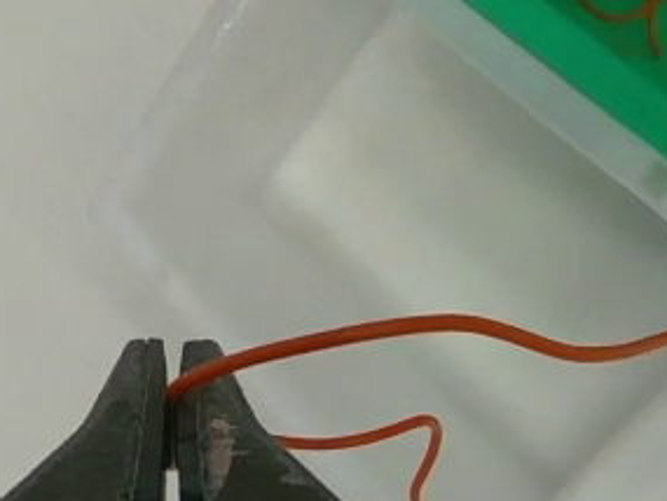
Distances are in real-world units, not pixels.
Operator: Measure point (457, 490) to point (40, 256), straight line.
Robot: Just about 202 millimetres.
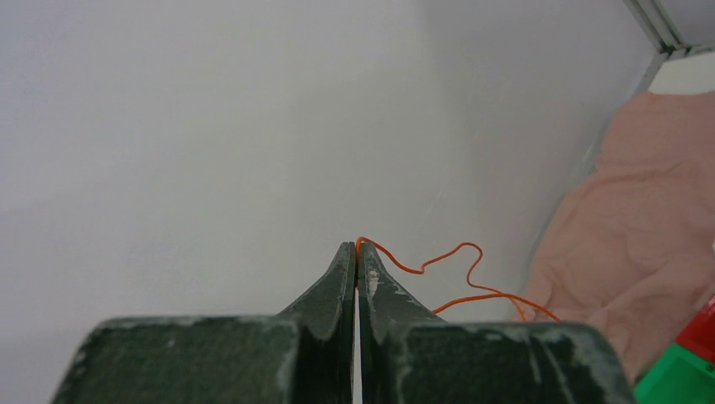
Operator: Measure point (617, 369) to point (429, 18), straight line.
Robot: Just about 594 millimetres.
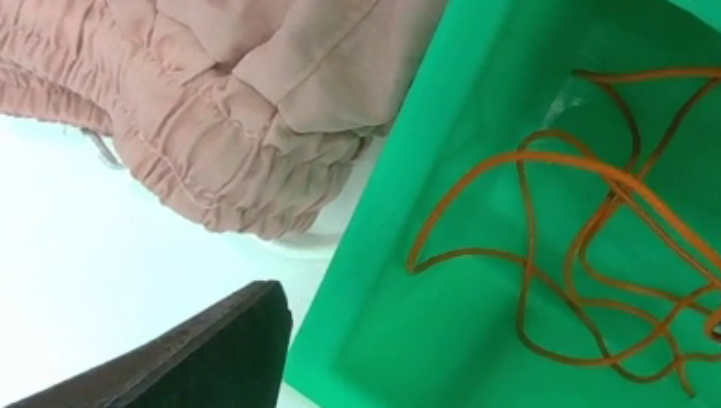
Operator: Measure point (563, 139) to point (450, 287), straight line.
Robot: Just about 51 millimetres.
